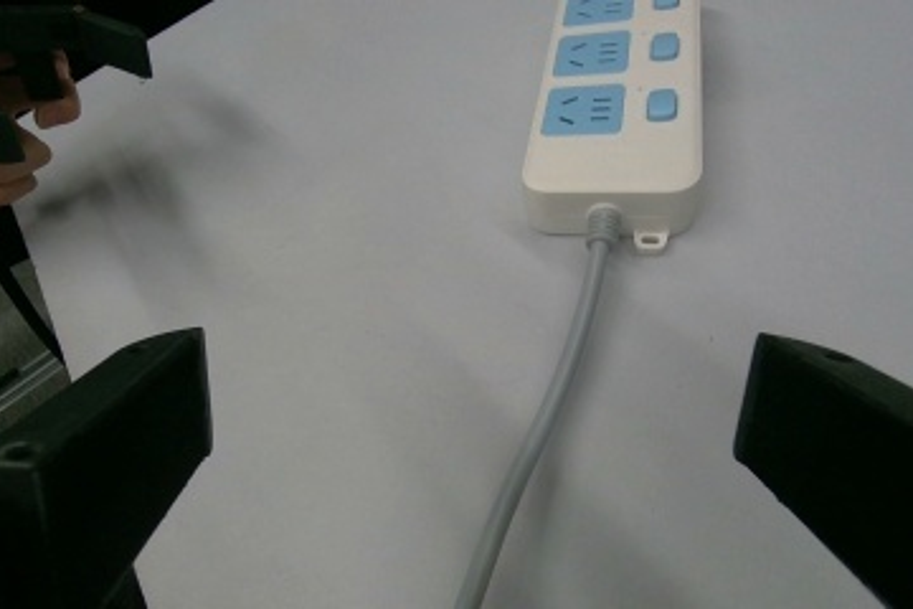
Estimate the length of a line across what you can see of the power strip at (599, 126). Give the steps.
Physical span ≈ 6.9 cm
Edges: (533, 126), (701, 126)
Span in pixels = 701 - 533 = 168 px
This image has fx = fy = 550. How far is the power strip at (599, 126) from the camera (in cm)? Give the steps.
Depth = focal length · physical span / span in pixels = 550 · 6.9 / 168 = 22.6 cm
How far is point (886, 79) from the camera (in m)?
0.245
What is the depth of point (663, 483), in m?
0.180
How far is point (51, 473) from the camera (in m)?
0.058
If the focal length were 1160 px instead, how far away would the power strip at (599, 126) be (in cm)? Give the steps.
Depth = focal length · physical span / span in pixels = 1160 · 6.9 / 168 = 47.6 cm
